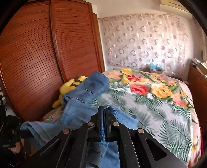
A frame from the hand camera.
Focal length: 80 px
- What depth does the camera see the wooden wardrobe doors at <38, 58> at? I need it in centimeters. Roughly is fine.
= 53
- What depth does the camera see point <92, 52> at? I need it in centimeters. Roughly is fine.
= 111
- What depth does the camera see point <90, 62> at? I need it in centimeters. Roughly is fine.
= 111
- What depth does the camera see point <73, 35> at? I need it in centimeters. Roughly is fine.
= 76
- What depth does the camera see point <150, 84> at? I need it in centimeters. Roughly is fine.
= 98
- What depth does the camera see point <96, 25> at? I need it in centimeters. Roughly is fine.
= 102
